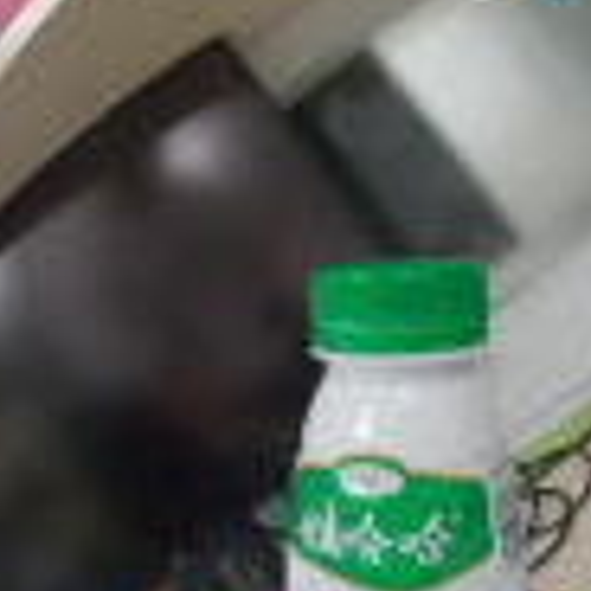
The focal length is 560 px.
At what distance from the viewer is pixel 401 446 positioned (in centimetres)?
9.2

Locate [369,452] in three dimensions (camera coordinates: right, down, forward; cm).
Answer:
(1.2, 2.7, 9.3)

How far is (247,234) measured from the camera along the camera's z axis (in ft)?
1.373

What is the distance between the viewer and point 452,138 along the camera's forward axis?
464 mm

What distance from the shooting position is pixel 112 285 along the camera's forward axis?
0.419 m

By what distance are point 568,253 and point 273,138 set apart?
0.875 ft

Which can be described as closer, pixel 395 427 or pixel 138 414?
pixel 395 427

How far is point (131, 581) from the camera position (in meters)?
0.420

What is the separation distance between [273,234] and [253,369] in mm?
101

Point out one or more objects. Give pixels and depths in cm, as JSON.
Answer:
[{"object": "dark monitor", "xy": [86, 407], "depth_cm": 41.9}, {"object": "bottle", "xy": [395, 568], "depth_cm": 8.8}]

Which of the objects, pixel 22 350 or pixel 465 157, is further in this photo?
pixel 465 157

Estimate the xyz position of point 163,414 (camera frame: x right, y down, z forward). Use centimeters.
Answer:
(-10.4, 8.8, 42.0)

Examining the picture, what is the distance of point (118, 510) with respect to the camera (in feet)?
1.377

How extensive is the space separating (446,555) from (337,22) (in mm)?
462

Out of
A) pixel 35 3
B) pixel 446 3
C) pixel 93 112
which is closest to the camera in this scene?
pixel 35 3

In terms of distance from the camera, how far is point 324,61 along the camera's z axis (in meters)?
0.470

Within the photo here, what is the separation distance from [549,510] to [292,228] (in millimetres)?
299

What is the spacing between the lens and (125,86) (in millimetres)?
408
